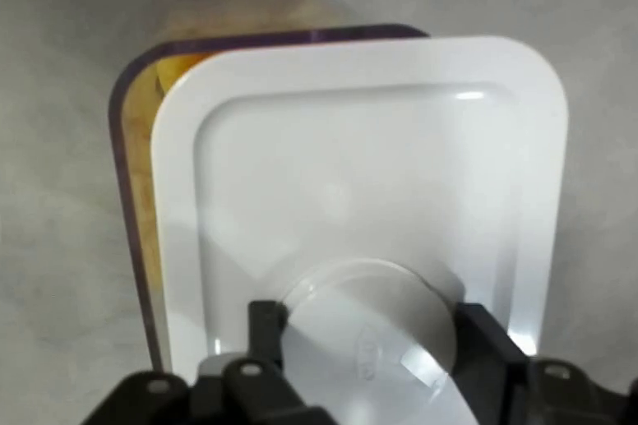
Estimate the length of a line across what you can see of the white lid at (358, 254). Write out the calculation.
Actual size ~ 11.2 cm
Opposite edges: (160, 254), (551, 254)
Size in the image = 551 - 160 = 391 px
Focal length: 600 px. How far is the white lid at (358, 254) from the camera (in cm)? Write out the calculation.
Distance = focal length * actual size / size in the image = 600 * 11.2 / 391 = 17.2 cm
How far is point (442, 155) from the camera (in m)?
0.166
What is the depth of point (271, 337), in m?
0.139
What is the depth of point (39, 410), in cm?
42.6
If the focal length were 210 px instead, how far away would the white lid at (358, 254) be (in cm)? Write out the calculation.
Distance = focal length * actual size / size in the image = 210 * 11.2 / 391 = 6.0 cm
